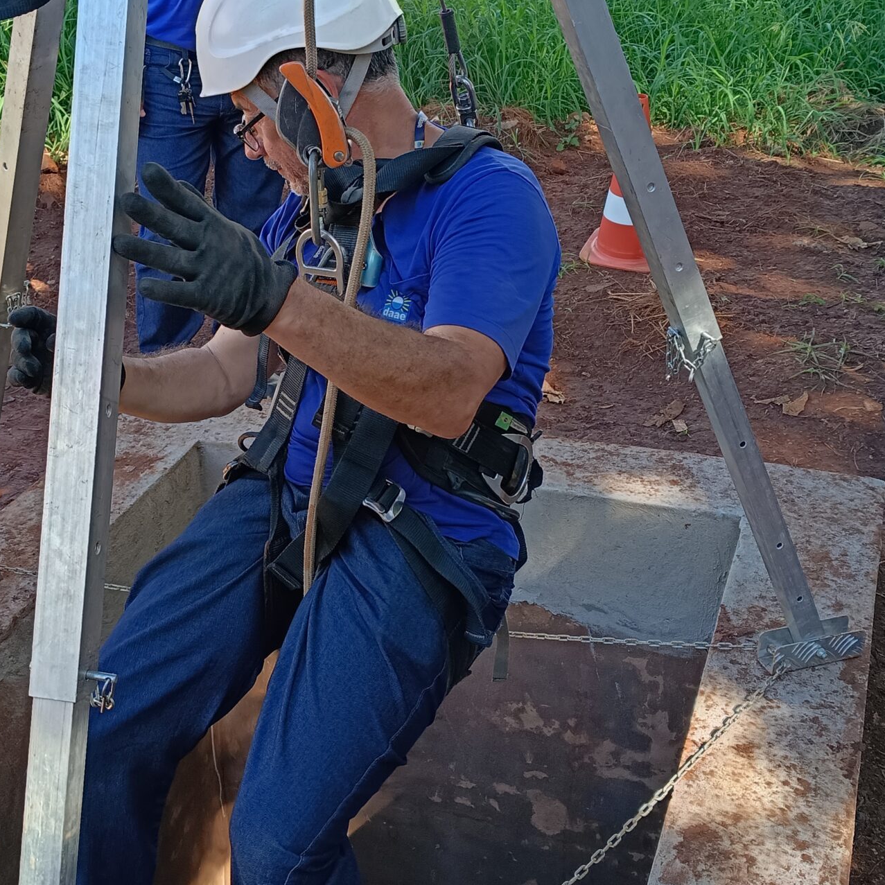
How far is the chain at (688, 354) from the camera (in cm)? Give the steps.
Opposite edges: (668, 324), (668, 380)
Actual size ~ 8.3 cm
Size in the image = 380 - 324 = 56 px
Focal length ~ 1330 px
Depth = focal length * actual size / size in the image = 1330 * 8.3 / 56 = 197.1 cm
